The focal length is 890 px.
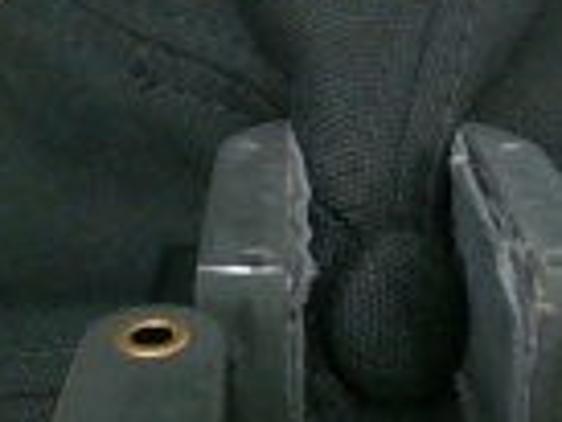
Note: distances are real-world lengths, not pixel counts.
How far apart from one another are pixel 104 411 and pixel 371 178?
0.184 ft

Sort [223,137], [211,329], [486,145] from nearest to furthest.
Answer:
[211,329] < [486,145] < [223,137]

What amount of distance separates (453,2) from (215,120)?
0.123 feet

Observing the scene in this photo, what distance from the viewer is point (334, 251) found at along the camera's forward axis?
0.364 ft

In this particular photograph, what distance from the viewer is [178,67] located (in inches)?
5.12

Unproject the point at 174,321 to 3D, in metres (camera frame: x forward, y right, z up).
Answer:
(0.076, -0.009, -0.009)

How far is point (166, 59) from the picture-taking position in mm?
131

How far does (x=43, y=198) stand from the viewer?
0.134m

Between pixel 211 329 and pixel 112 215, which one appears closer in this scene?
pixel 211 329

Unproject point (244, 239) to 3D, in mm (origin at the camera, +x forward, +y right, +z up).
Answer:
(84, -3, -3)

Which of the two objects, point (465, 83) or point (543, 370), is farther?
point (465, 83)

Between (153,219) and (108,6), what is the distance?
34 millimetres

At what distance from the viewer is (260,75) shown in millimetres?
128

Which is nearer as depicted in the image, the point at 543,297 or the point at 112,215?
the point at 543,297

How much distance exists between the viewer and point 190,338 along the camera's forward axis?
0.242ft

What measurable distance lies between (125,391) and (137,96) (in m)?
0.071

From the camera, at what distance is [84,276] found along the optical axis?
0.128 m

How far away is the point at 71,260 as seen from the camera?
5.07 inches

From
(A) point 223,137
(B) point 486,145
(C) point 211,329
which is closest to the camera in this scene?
(C) point 211,329

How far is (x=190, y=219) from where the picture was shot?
0.425 ft

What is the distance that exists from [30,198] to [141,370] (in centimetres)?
7.1

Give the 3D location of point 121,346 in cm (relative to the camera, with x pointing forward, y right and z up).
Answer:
(7.3, -1.3, -1.1)
